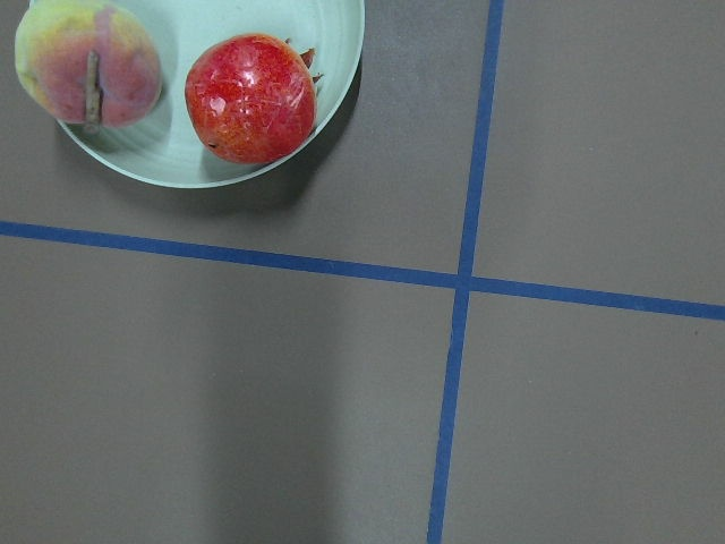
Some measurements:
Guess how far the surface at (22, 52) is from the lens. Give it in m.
Roughly 0.301 meters
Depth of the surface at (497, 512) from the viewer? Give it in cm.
Roughly 36.7 centimeters
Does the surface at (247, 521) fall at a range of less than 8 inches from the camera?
No
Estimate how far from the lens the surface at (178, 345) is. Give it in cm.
Roughly 37.4 centimeters
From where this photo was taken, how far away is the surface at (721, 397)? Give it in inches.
Roughly 14.3 inches
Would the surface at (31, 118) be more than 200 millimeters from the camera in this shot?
Yes
